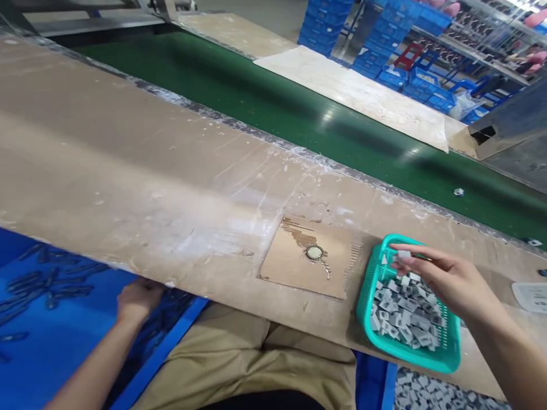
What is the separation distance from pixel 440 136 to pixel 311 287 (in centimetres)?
90.6

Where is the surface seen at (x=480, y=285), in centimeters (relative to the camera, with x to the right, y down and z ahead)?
(23.5, 12.2, 17.6)

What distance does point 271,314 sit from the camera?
0.259 meters

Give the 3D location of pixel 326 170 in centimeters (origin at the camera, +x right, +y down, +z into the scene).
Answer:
(12.8, -11.0, 42.3)

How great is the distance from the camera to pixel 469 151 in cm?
65.4

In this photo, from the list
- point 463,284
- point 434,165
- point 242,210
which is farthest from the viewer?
point 434,165

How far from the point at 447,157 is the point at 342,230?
624 millimetres

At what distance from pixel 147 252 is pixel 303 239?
23.3 centimetres

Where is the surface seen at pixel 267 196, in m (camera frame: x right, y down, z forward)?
(-0.010, -0.023, 0.364)

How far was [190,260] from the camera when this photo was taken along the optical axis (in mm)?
285

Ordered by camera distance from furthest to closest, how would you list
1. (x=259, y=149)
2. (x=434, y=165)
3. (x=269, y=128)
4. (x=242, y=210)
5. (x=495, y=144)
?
(x=495, y=144) → (x=434, y=165) → (x=269, y=128) → (x=259, y=149) → (x=242, y=210)

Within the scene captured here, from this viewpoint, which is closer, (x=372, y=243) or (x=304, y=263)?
(x=304, y=263)

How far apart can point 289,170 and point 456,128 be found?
1.034 m

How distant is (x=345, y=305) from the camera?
0.915ft

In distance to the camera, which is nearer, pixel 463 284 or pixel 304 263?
pixel 463 284

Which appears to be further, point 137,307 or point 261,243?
point 137,307

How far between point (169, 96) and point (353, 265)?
625mm

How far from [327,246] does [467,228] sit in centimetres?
42.1

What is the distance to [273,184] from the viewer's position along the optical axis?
0.379 m

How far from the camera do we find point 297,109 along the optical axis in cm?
53.2

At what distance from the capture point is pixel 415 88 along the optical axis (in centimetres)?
219.4

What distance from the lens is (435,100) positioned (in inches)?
87.60

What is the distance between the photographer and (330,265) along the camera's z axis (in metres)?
0.299
